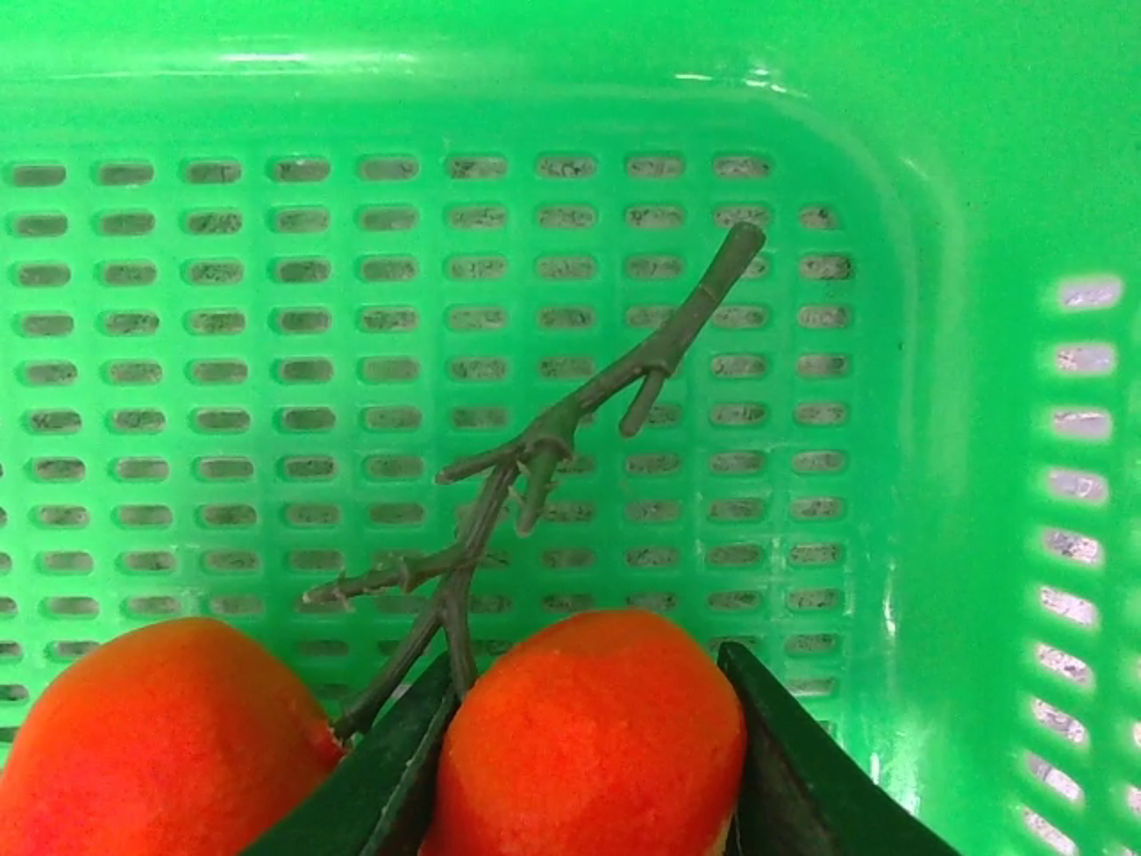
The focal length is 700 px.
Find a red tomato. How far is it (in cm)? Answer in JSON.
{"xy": [589, 758], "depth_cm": 6.6}
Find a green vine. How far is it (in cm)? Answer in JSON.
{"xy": [535, 446], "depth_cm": 9.4}
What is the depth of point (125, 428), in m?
0.10
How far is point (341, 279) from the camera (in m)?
0.09
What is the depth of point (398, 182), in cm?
9.1
